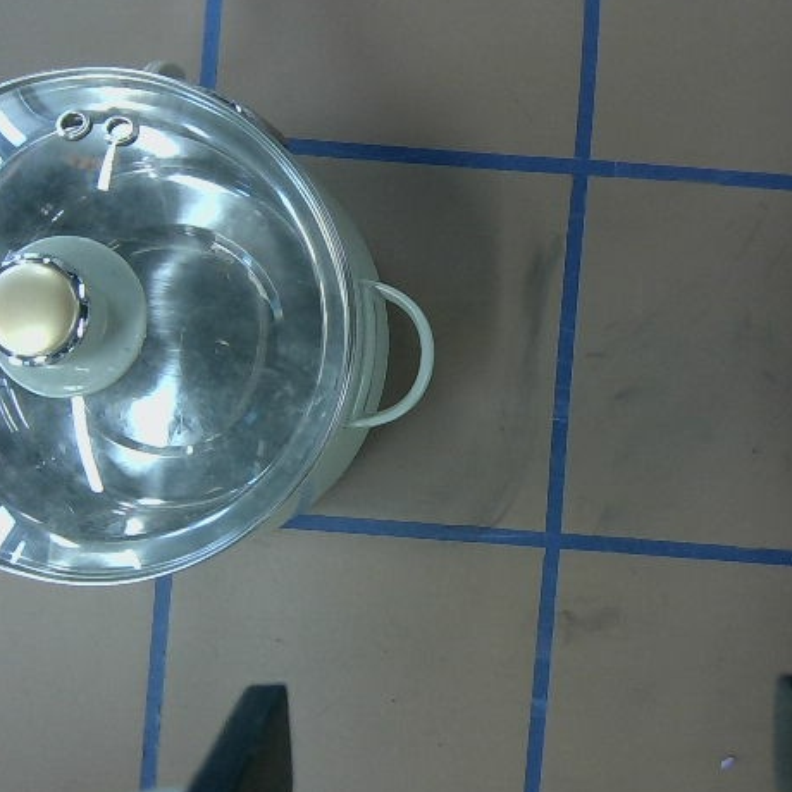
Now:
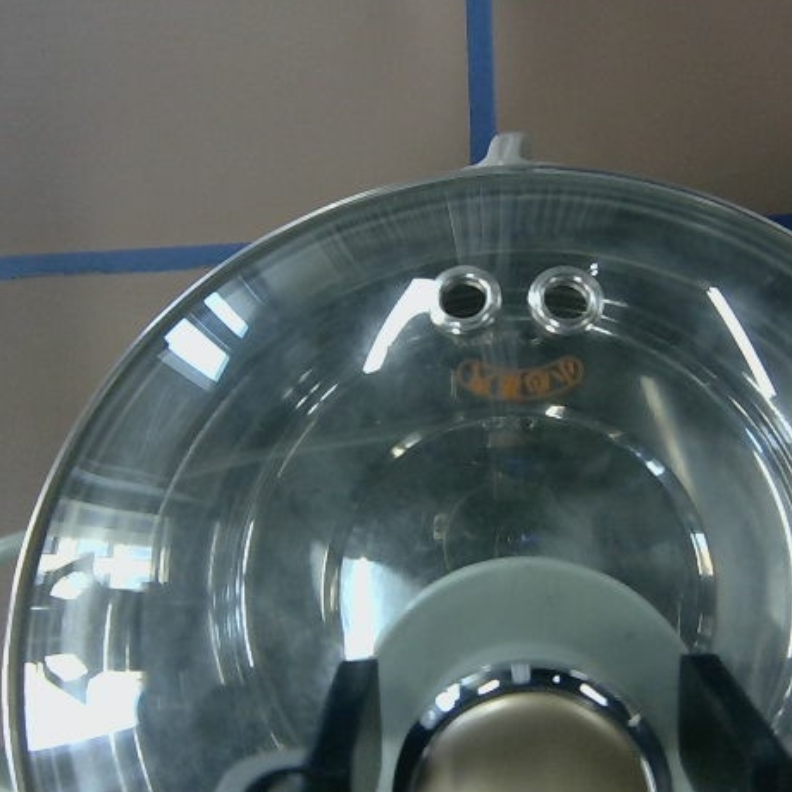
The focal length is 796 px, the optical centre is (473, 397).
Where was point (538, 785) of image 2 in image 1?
[32, 301]
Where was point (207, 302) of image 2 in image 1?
out of view
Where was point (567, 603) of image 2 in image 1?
[88, 258]
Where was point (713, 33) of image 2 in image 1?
[358, 27]
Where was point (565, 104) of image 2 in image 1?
[261, 59]
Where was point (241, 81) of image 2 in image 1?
[60, 20]
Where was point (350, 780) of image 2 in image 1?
on the gripper
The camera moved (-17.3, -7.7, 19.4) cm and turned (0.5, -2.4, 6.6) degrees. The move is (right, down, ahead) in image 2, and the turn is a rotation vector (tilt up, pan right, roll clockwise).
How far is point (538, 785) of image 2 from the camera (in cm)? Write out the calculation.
Match in image 1: (32, 301)
Lens distortion: small
Without the rotation = (32, 301) rotated by (-0.5, 2.4, -6.6) degrees = (67, 358)
Shift in x = 67 - 538 = -471 px
Pixels from centre = 67 - 473 = -406 px
Depth = (focal length * move right - pixels from centre * move ahead) / shift = (796 * (-17.3) - (-406) * 19.4) / (-471) = (-13770.8 - (-7876.4)) / (-471) = -5894.4 / (-471) = 12.5 cm
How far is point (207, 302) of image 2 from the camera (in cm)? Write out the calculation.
Match in image 1: out of view, so can't triangulate
Depth by eye ~ 19.7 cm
